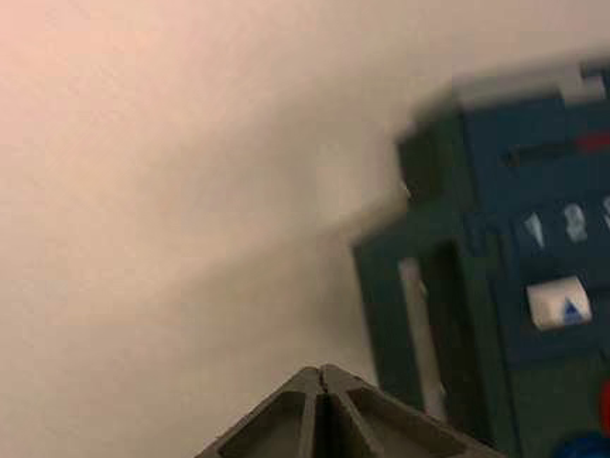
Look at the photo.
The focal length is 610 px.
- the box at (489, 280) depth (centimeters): 23.7
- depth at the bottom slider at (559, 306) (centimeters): 23.5
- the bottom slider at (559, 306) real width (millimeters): 22
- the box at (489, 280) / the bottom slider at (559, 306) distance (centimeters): 2.9
